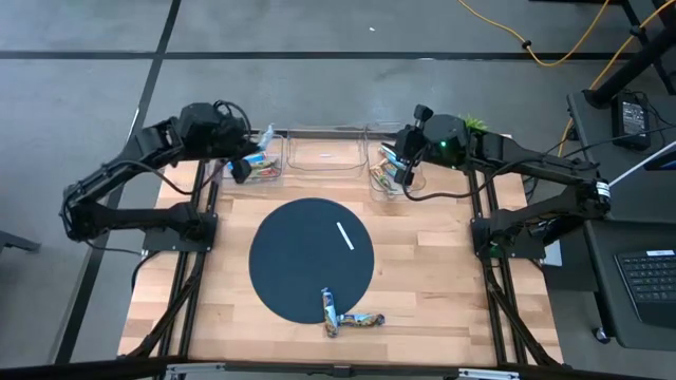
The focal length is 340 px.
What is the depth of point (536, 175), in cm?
66.2
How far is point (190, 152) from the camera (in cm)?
69.6
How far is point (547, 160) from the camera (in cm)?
64.7
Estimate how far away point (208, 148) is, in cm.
72.3
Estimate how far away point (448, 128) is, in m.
0.625
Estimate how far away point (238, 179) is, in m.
0.757
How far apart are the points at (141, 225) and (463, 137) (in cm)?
76.6
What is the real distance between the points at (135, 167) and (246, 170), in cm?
21.1
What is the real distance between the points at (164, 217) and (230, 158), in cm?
26.3
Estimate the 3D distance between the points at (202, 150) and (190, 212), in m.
0.282
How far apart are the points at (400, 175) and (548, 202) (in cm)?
36.4
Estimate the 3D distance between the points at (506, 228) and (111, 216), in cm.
97.1
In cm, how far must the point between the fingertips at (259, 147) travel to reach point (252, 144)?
2.4
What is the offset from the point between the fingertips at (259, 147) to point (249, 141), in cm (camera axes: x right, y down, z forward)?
-1.7, -1.0, -2.6
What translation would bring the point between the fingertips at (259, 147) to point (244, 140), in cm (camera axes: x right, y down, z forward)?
-2.7, -1.0, -4.0
